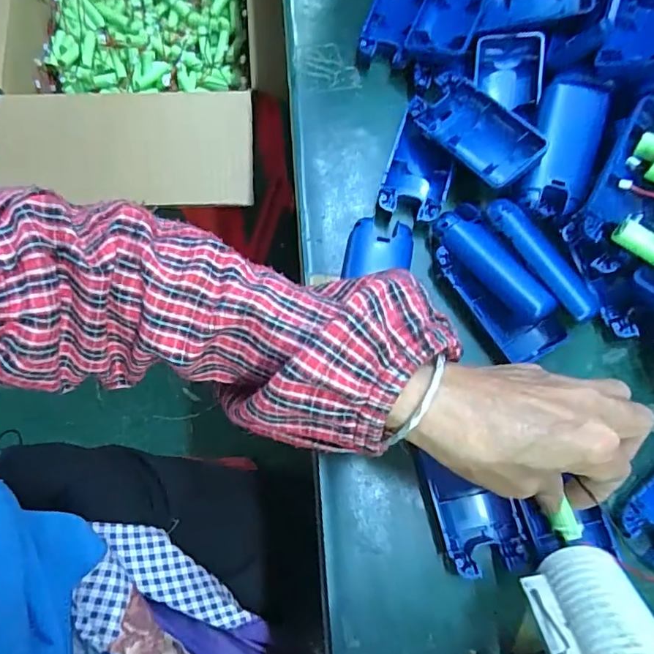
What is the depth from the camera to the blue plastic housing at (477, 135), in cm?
33.6
